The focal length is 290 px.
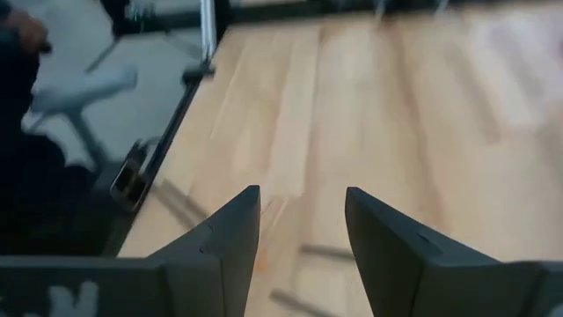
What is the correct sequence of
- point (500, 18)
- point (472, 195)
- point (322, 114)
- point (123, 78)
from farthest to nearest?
1. point (123, 78)
2. point (500, 18)
3. point (322, 114)
4. point (472, 195)

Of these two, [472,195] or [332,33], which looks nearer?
[472,195]

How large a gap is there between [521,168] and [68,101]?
0.833 metres

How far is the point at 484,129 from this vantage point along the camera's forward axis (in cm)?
33.5

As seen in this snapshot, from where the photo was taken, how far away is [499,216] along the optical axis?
0.885ft

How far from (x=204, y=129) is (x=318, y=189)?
19.6 cm

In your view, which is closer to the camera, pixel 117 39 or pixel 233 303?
pixel 233 303

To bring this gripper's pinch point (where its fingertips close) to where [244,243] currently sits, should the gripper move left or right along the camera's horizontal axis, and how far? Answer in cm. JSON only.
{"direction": "left", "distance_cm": 2.0}

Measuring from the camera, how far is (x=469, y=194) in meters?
0.288

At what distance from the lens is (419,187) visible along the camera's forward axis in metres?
0.302

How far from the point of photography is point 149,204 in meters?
0.347

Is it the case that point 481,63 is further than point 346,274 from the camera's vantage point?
Yes

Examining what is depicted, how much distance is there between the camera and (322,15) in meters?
0.562

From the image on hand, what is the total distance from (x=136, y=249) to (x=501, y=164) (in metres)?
0.407

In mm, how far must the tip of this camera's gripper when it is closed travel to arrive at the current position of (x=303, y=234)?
191

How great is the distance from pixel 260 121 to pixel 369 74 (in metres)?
0.182

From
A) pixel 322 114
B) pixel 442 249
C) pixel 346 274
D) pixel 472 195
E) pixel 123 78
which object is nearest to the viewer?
pixel 442 249

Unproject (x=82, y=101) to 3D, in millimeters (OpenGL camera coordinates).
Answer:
(-454, 135, -652)

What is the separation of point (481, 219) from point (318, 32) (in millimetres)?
415

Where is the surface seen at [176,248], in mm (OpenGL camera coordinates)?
(-22, -19, -61)

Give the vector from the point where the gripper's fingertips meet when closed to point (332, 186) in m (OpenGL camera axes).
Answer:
(0.049, -0.011, -0.212)

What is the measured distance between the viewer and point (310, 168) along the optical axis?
0.341m

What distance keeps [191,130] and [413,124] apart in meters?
0.305

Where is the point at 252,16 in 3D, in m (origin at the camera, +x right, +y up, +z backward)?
(-0.056, 0.299, -0.591)

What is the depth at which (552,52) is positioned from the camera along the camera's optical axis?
39.6 centimetres

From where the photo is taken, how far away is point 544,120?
32.9 centimetres

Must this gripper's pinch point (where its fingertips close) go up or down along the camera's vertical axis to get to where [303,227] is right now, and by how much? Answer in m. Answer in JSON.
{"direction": "down", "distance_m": 0.051}
